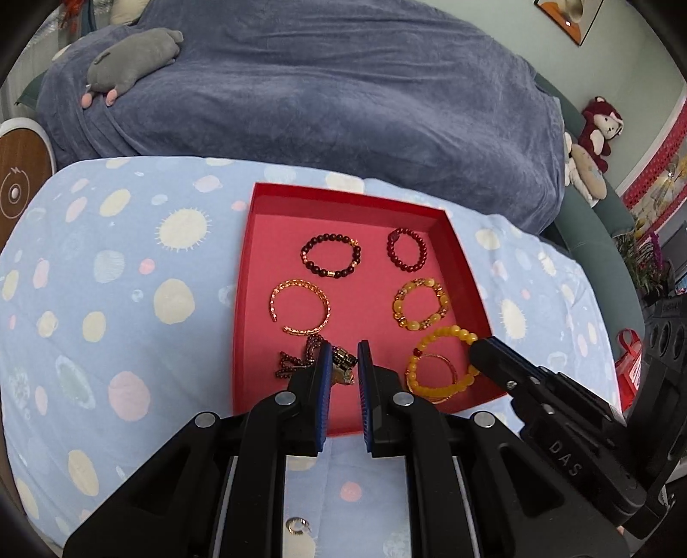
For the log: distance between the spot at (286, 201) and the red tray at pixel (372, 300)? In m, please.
0.145 m.

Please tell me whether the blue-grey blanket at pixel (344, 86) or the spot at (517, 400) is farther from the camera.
The blue-grey blanket at pixel (344, 86).

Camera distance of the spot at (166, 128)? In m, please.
0.555 m.

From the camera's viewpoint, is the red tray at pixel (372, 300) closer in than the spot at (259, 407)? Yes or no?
No.

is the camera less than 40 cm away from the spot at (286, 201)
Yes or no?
Yes.

